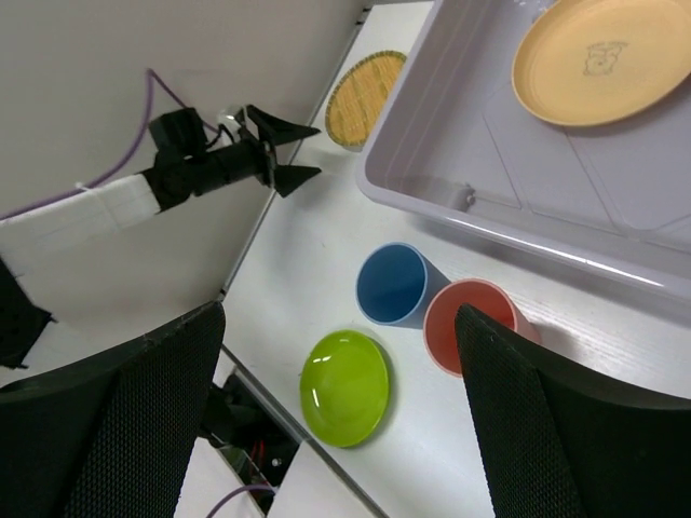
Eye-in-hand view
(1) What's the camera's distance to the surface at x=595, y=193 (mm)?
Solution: 457 millimetres.
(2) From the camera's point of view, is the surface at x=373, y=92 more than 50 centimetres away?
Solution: Yes.
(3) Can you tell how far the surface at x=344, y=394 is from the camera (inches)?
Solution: 22.7 inches.
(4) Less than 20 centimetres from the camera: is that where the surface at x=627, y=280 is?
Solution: No.
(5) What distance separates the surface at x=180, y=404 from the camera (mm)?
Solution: 113 millimetres.
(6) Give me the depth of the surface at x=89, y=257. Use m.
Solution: 0.691 metres.
